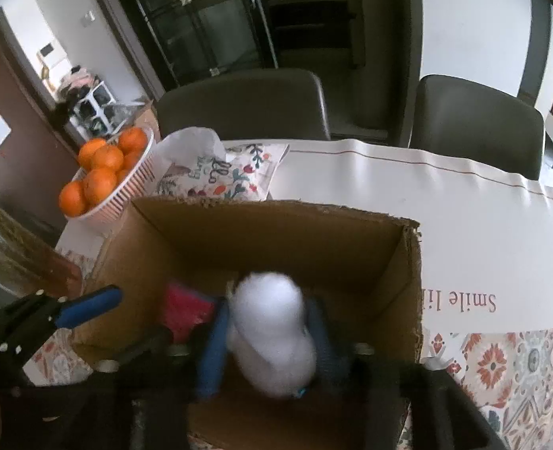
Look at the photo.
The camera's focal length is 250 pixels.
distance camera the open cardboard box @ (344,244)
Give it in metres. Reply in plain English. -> In camera coordinates, the open cardboard box @ (344,244) has a depth of 0.167 metres.
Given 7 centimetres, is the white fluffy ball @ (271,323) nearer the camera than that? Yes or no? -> no
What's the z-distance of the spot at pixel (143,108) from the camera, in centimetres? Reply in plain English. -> The estimated depth of the spot at pixel (143,108) from the camera is 130.1 centimetres.
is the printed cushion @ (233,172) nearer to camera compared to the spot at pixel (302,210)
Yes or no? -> no
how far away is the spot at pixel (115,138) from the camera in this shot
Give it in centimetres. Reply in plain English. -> The spot at pixel (115,138) sits 47.1 centimetres from the camera.
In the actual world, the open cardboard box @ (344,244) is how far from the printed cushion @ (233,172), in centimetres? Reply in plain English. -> The estimated distance from the printed cushion @ (233,172) to the open cardboard box @ (344,244) is 20.2 centimetres.
